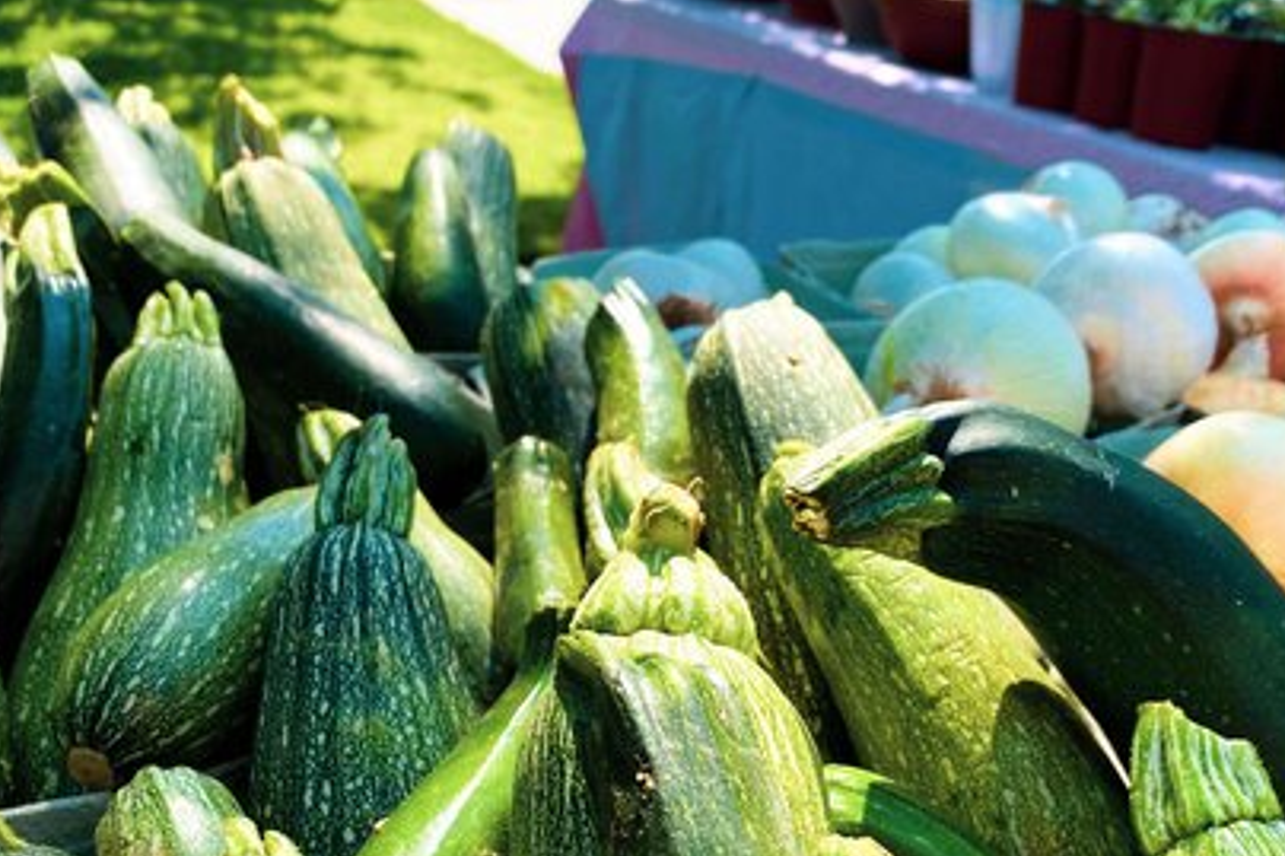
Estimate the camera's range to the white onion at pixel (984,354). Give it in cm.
102.3
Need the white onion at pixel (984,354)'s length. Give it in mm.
80
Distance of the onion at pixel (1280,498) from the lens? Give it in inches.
37.2
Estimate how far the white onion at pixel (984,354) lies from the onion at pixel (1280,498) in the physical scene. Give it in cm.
13.5
